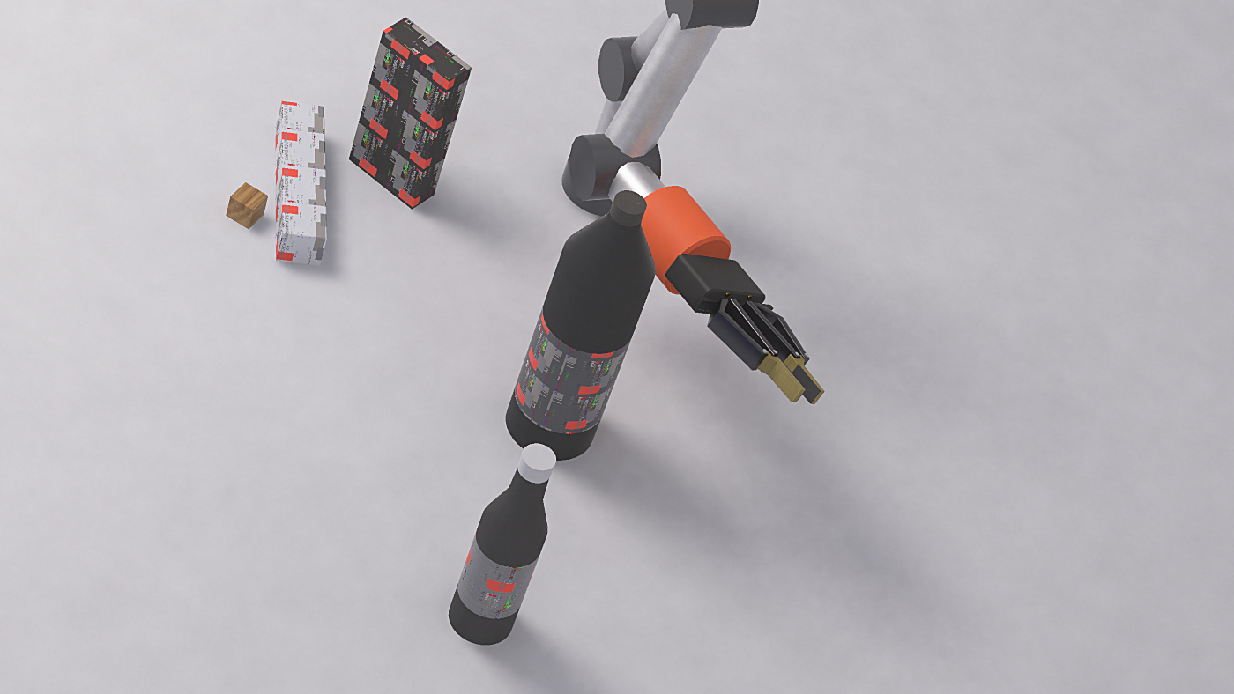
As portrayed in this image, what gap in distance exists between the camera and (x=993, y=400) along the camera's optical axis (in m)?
3.237

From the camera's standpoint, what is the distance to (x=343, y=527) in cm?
291.1

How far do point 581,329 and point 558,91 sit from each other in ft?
1.806

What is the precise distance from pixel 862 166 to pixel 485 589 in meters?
0.837

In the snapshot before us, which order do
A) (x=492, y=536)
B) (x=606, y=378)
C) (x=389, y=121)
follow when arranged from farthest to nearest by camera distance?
(x=389, y=121), (x=606, y=378), (x=492, y=536)

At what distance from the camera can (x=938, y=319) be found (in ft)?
10.818

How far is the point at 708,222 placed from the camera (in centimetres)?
298.6

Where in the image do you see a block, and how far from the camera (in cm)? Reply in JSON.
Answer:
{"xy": [247, 205], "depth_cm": 311.8}

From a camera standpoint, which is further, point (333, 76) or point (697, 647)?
point (333, 76)

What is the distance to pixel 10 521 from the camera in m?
2.820

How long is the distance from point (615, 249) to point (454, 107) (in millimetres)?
356

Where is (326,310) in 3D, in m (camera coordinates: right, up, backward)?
(-0.283, 0.036, -3.088)

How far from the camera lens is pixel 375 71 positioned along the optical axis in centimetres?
314.4

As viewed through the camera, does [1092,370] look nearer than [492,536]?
No

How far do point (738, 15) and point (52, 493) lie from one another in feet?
2.560

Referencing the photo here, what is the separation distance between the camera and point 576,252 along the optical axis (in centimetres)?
287.2

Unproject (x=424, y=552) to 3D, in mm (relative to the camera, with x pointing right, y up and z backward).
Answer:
(-177, -189, -2916)

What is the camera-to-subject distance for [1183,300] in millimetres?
3413

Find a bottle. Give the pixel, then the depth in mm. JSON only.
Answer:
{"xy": [504, 553], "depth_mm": 2766}
